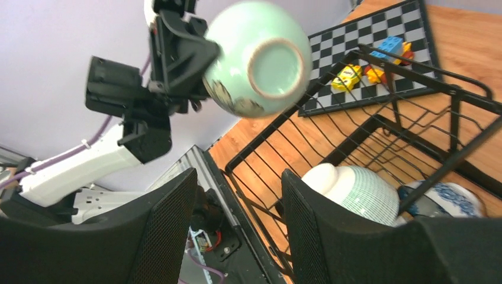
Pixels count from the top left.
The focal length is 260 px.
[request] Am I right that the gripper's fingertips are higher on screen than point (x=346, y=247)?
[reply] Yes
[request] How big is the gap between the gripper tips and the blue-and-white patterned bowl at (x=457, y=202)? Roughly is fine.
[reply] Approx. 0.33 m
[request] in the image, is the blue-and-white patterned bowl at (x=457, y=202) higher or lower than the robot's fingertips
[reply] Lower
